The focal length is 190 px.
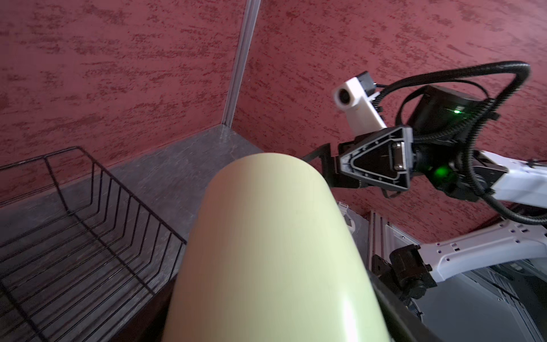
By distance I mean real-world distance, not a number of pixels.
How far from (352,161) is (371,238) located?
58.1cm

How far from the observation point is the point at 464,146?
0.260 meters

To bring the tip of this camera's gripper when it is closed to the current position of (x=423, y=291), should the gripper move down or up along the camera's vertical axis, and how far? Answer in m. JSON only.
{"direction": "down", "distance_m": 0.197}

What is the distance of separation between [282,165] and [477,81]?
2.357 ft

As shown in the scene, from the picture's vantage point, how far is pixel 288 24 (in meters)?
0.651

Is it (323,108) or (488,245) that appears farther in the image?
(323,108)

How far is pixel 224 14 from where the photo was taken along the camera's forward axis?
1.948 ft

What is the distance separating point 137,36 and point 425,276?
786 millimetres

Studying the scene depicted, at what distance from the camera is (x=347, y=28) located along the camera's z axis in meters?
0.587

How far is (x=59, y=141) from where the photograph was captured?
395 millimetres

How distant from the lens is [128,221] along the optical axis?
419 mm

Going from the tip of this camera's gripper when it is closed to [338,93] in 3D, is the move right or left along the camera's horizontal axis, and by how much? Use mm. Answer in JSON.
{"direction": "right", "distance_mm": 94}

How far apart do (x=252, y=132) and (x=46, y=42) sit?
0.645m

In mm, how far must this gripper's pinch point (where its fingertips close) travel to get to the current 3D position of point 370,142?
167

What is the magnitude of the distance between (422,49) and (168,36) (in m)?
0.679

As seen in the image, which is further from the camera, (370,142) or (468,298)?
(468,298)

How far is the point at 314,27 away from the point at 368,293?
2.418ft

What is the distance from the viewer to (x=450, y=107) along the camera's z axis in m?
0.237

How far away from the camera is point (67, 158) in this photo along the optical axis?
0.424 meters

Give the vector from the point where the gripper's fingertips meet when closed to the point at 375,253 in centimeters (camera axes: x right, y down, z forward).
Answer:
(33.6, 20.1, 52.1)

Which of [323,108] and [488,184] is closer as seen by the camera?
[488,184]

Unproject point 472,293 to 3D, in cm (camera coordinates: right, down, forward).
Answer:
(67.5, 39.0, 64.0)

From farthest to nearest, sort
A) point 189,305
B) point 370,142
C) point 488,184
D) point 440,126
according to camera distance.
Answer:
point 488,184 > point 440,126 > point 370,142 > point 189,305

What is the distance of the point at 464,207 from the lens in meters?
0.638

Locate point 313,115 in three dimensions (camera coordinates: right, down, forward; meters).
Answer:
(0.160, -0.195, 0.735)

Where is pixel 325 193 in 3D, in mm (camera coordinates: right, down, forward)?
(26, 11, 94)

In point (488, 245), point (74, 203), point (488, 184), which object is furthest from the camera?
point (74, 203)
